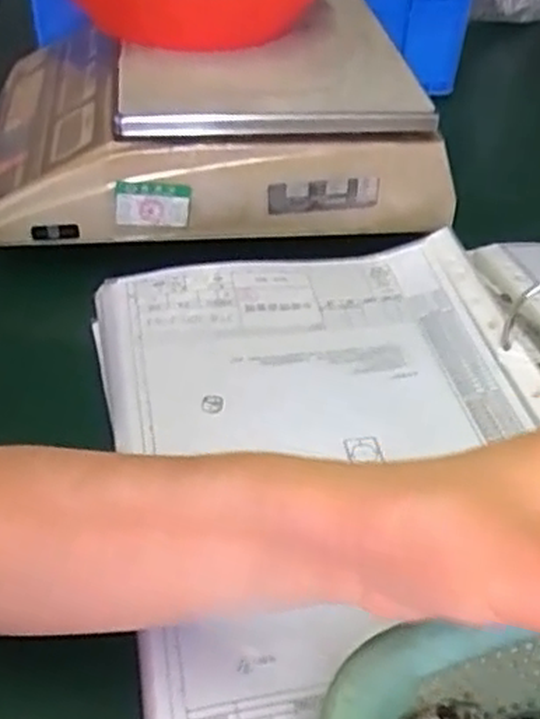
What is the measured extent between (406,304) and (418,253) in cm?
4.8

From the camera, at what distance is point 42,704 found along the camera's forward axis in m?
0.346

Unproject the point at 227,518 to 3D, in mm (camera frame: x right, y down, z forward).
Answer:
(-13, 50, 254)

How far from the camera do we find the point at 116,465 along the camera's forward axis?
0.295 m

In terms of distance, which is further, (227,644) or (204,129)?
(204,129)

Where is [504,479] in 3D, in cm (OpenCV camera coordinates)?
(6.5, 3.3, 22.0)

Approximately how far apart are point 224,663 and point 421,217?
1.116 ft

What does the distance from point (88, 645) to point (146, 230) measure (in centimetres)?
25.9

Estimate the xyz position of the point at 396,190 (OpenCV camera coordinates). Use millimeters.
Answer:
(86, -114, 533)

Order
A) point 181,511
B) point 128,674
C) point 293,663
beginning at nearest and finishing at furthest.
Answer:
point 181,511 → point 293,663 → point 128,674

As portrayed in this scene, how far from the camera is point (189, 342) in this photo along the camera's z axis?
0.460 m

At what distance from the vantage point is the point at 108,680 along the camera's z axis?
14.09 inches

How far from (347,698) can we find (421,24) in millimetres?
613

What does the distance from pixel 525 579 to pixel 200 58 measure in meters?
0.437

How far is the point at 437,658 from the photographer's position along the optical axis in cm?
27.5

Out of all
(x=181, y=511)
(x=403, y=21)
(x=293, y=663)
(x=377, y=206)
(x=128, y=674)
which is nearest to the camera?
(x=181, y=511)

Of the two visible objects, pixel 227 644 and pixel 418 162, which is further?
pixel 418 162

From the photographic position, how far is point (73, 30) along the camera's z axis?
0.626 meters

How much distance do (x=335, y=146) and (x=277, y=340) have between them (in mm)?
135

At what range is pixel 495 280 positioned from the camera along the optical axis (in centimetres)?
53.2

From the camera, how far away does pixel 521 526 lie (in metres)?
0.209

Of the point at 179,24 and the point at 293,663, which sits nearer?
the point at 293,663

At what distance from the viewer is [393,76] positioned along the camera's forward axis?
0.538 meters
